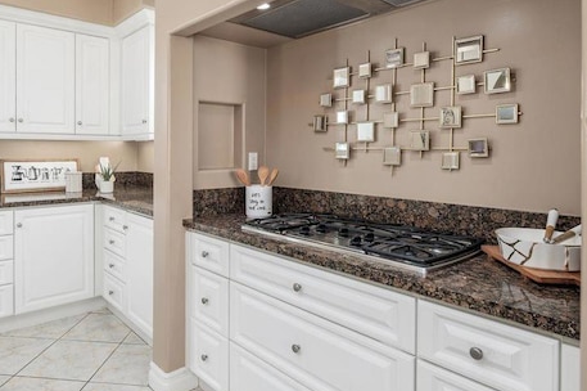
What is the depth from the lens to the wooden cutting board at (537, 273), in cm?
108.2
